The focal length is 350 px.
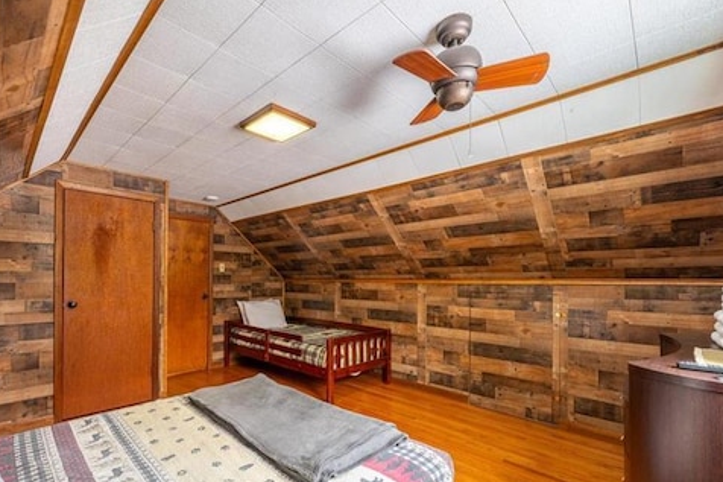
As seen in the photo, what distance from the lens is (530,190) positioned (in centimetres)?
283

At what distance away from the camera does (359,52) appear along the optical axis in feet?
5.53

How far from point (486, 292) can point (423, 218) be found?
1.03 meters

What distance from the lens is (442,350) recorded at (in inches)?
153

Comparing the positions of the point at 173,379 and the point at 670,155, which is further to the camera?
the point at 173,379

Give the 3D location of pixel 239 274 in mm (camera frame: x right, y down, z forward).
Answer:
(-1838, 504, 4860)

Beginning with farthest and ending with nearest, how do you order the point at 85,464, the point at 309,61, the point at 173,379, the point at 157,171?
the point at 173,379, the point at 157,171, the point at 309,61, the point at 85,464

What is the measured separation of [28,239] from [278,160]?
2228 millimetres

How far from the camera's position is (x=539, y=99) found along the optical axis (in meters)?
2.28

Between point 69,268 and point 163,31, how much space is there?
2.48m

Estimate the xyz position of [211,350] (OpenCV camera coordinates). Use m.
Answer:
(-2.08, 1.51, 4.38)

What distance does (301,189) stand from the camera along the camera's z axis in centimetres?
370

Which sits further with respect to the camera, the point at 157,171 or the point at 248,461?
the point at 157,171

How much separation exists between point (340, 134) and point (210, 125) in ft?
2.98

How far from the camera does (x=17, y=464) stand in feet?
3.75

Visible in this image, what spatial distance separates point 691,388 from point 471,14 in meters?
1.57

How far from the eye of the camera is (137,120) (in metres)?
2.17

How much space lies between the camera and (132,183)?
3207 mm

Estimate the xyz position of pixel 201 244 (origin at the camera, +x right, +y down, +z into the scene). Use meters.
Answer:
(-2.18, 0.05, 4.38)

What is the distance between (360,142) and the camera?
107 inches

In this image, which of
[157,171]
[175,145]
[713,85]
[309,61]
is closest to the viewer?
[309,61]

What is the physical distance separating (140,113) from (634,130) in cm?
297

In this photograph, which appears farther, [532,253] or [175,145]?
[532,253]
